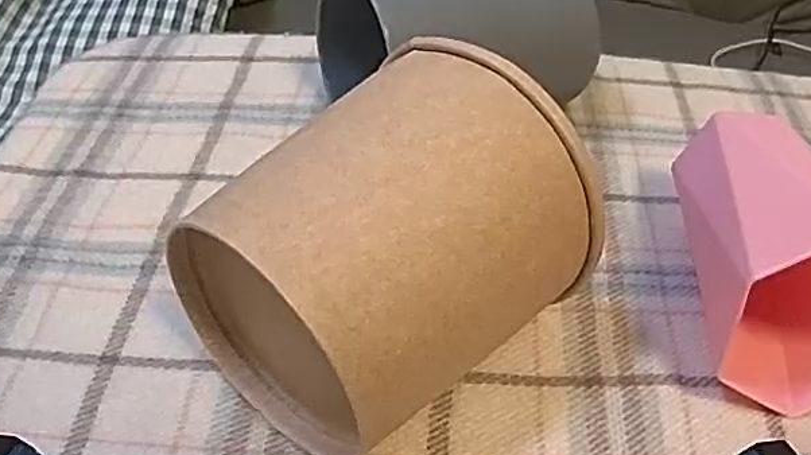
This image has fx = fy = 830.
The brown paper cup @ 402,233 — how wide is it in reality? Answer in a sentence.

The estimated width of the brown paper cup @ 402,233 is 0.071 m.

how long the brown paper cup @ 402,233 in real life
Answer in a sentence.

Based on the photo, the length of the brown paper cup @ 402,233 is estimated at 0.118 m.

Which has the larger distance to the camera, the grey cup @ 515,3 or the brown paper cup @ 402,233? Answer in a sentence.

Of the grey cup @ 515,3 and the brown paper cup @ 402,233, the more distant from the viewpoint is the grey cup.

